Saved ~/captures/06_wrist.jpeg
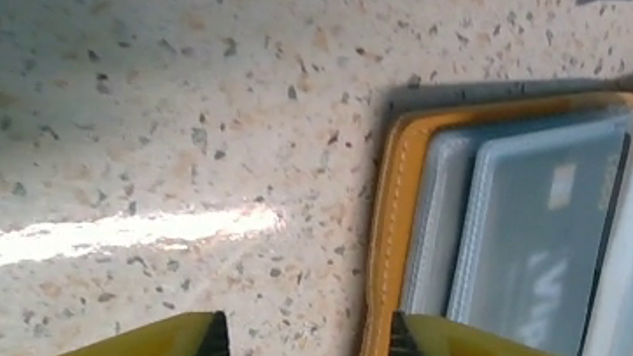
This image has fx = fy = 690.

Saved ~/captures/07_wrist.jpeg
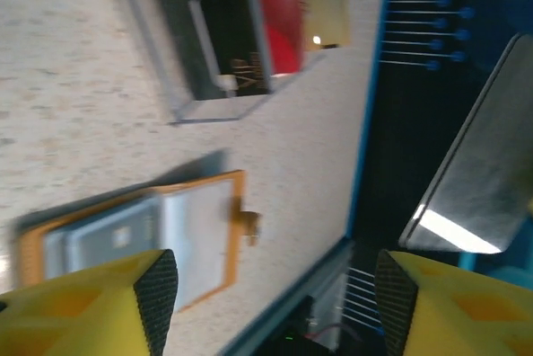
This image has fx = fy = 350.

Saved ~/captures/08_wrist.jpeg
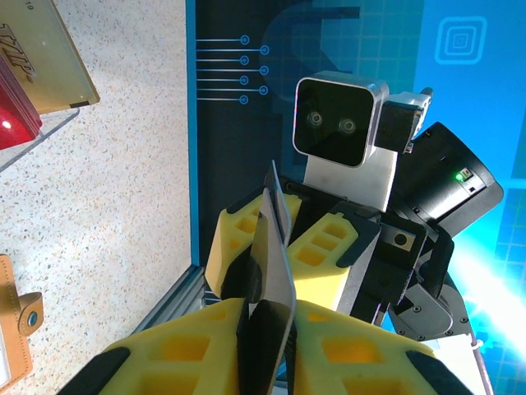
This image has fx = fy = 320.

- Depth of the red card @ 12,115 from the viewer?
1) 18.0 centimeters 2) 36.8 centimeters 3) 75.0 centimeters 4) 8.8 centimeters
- 1)
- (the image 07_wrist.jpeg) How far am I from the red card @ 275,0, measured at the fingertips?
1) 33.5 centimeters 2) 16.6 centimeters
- 2)
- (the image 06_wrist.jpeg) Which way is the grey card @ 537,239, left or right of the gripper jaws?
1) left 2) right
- 2)
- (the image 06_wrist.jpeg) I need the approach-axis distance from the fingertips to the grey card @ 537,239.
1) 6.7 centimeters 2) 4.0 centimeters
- 1)
